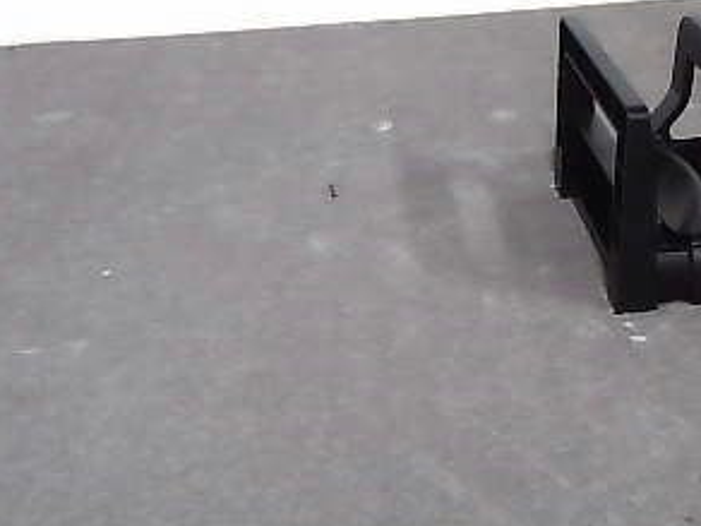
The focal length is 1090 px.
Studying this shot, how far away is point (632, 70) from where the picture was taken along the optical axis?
2.141ft

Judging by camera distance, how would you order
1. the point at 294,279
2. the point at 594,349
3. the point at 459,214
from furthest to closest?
the point at 459,214 → the point at 294,279 → the point at 594,349

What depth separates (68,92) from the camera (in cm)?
66.8

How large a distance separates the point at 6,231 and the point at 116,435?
17.7cm

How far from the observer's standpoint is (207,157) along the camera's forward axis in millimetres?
564

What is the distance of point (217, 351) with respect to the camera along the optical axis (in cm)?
39.8

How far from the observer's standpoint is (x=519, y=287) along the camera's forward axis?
425 mm

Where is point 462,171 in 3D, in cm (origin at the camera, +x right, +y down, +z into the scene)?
(5.4, -4.4, 52.7)

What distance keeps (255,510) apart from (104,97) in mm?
393

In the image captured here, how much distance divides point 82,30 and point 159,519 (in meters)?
0.51

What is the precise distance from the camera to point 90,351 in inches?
15.94

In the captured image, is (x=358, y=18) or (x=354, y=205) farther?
(x=358, y=18)

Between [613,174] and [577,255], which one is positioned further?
[577,255]

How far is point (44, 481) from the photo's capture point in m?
0.34

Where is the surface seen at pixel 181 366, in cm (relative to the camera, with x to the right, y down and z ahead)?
(-6.0, 3.7, 39.2)

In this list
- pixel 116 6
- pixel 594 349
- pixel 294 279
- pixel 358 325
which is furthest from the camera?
pixel 116 6

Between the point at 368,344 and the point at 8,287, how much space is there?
0.16 meters

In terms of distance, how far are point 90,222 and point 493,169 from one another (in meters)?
0.19

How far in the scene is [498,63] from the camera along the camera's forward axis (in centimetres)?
66.0

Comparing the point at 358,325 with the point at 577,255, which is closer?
the point at 358,325

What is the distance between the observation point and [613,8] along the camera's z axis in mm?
763

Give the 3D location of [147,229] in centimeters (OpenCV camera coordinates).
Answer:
(-9.0, -1.4, 49.4)

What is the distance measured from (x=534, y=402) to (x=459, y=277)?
9.0cm
